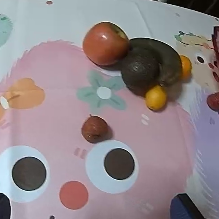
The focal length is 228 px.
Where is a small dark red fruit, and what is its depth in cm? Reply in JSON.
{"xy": [94, 128], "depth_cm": 27.0}
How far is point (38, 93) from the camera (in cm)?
29.9
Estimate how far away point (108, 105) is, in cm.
31.2
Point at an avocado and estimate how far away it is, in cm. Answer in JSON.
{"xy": [140, 70], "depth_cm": 28.4}
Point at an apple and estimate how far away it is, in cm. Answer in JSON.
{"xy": [106, 43], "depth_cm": 29.4}
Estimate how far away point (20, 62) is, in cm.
31.3
